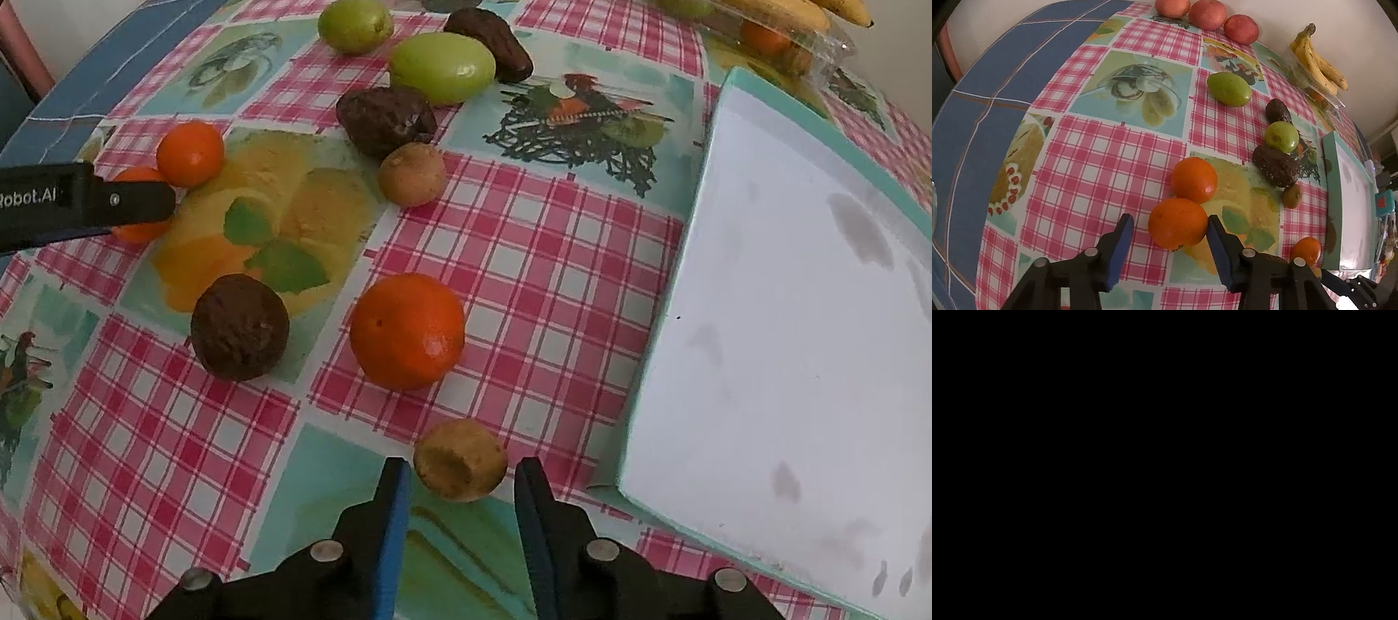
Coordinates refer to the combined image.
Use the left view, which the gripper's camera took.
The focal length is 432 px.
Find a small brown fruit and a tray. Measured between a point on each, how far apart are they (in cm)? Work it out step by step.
Small brown fruit: at (460, 458), depth ~ 11.3 cm
Tray: at (670, 367), depth ~ 14.0 cm
Difference in the image plane ~ 7.9 cm
Depth difference = 14.0 - 11.3 = 2.7 cm
Distance = sqrt(difference in the image plane**2 + depth difference**2) = sqrt(7.9**2 + 2.7**2) = 8.3 cm
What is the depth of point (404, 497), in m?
0.10
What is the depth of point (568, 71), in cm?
19.6
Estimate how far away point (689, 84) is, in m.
0.19
